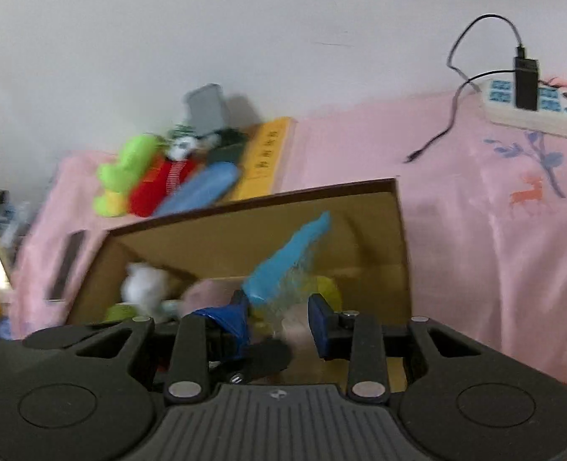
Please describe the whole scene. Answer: A black gripper is in front of an open brown box that holds several items, including a light blue one. Behind the box is a cluster of colorful objects, some of them green, red, blue and yellow. The surface is covered with a pink patterned cloth, and a white power strip with a black plug and cable is near a pale wall.
Could you estimate how far the point near (266, 158) is from the camera, in cm? Answer: 47.2 cm
From the camera, how far is point (109, 15), in cm? Answer: 39.8 cm
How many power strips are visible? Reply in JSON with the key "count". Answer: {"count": 1}
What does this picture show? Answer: A black robotic gripper reaches toward an open box of items on a surface covered with a pink patterned cloth.
For the log: distance between point (272, 229) and the point near (266, 158), in cm? Answer: 22.3 cm
Depth estimate for the power strip near (532, 116), please. Measure in cm. Answer: 29.9 cm
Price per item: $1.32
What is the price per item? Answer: The price per item is $1.32.
